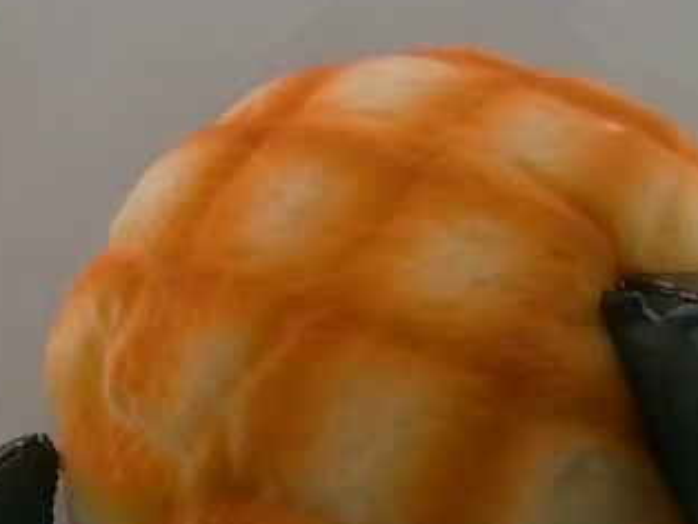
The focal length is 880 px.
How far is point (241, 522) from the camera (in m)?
0.078
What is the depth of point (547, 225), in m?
0.083
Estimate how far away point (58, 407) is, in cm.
9.9
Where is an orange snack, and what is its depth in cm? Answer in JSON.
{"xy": [432, 407], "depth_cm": 7.5}
